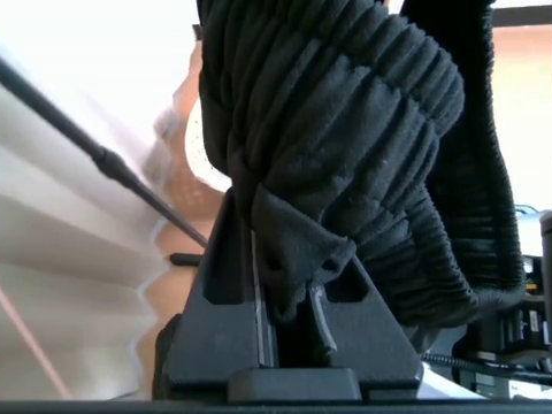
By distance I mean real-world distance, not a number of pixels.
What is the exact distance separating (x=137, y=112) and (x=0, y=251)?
2.005ft

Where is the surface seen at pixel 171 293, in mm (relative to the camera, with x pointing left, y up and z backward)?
(376, -315, -1326)

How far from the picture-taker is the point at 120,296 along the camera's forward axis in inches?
44.96

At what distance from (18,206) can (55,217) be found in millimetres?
103

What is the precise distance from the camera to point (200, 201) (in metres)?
1.43

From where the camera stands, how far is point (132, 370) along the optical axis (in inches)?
46.14

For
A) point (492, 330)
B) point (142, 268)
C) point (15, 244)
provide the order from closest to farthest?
1. point (15, 244)
2. point (492, 330)
3. point (142, 268)

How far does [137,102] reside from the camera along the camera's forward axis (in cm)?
116.8

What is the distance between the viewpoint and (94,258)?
980 mm

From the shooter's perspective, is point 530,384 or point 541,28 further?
point 541,28

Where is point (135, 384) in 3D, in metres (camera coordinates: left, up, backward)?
(0.450, -0.569, -1.155)

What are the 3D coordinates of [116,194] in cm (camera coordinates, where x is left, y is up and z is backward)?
(48.1, 3.6, -109.6)

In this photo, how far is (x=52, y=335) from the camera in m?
0.82

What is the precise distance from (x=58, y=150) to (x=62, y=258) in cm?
26.5

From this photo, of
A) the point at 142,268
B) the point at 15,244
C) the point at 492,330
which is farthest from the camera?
the point at 142,268

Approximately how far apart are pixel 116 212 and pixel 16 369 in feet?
1.73

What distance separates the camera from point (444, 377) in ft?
2.93

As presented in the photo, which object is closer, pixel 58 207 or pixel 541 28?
pixel 58 207

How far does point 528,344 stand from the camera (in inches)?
34.54

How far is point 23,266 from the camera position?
78.9 cm

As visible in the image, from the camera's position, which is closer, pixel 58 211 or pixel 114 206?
pixel 58 211

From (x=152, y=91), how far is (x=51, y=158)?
54.1 cm

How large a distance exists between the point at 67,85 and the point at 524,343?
1.20 metres
